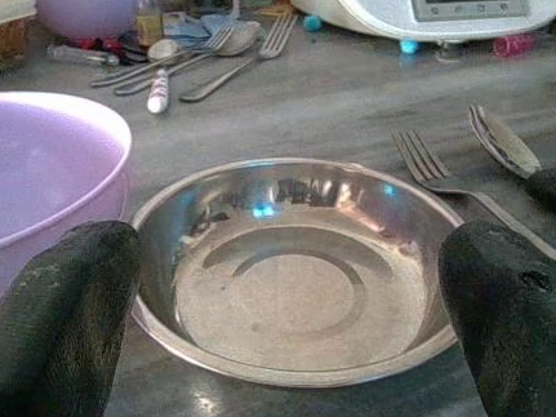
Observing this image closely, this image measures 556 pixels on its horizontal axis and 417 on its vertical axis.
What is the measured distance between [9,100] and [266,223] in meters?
0.135

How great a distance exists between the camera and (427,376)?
18.6 cm

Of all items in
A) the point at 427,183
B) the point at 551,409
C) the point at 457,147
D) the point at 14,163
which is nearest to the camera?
the point at 551,409

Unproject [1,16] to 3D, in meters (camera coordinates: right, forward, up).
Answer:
(-0.221, 0.413, 0.154)

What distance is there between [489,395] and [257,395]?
110 mm

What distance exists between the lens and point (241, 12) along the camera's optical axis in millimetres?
655

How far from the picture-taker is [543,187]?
28.1 cm

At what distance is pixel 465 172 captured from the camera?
318mm

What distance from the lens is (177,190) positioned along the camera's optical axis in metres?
0.238

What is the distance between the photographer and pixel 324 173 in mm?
259

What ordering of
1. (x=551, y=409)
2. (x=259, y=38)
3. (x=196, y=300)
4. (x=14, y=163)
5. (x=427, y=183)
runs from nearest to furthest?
(x=551, y=409)
(x=196, y=300)
(x=14, y=163)
(x=427, y=183)
(x=259, y=38)

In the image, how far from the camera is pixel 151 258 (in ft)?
0.682

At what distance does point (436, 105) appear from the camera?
0.415 meters

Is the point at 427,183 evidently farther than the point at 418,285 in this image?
Yes

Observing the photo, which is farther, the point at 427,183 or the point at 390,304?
the point at 427,183

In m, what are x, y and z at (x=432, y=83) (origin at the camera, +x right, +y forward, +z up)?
(0.132, 0.456, 0.107)

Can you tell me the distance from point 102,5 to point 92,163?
0.330 m

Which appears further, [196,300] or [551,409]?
[196,300]

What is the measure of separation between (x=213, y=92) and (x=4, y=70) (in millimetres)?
198

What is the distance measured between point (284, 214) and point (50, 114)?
0.119 m

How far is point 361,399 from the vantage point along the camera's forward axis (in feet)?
0.583

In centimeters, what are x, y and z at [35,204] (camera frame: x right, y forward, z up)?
(-11.2, 23.6, 0.2)

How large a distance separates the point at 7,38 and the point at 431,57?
39.0 cm
